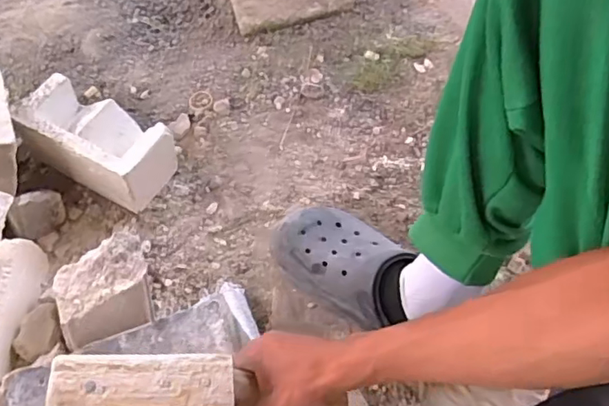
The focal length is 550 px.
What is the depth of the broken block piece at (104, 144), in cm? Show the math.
Edges: (22, 100), (169, 182)
Real size ~ 24.0 cm
Size in pixels = sqrt((169 - 22)**2 + (182 - 100)**2) = 168 px
Distance from the camera = focal length * real size / size in pixels = 550 * 24.0 / 168 = 78.6 cm
